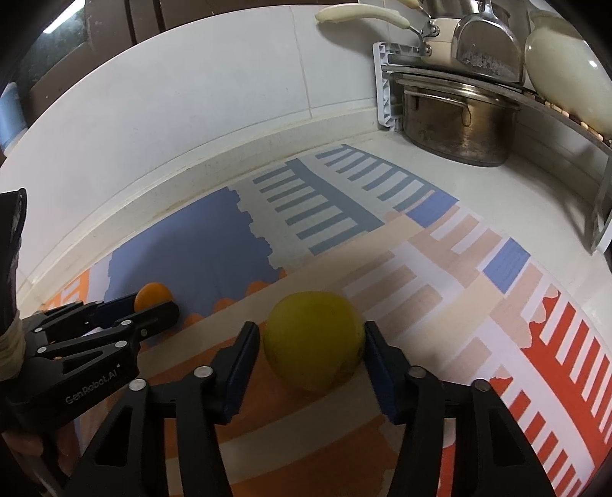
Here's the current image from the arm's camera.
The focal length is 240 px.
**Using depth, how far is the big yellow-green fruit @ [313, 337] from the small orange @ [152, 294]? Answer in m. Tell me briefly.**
Estimated: 0.128 meters.

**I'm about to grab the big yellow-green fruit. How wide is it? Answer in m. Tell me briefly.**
Maybe 0.044 meters.

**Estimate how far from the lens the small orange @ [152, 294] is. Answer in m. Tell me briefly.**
The depth is 0.144 meters.

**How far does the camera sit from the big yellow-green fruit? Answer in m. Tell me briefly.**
About 0.092 meters from the camera.

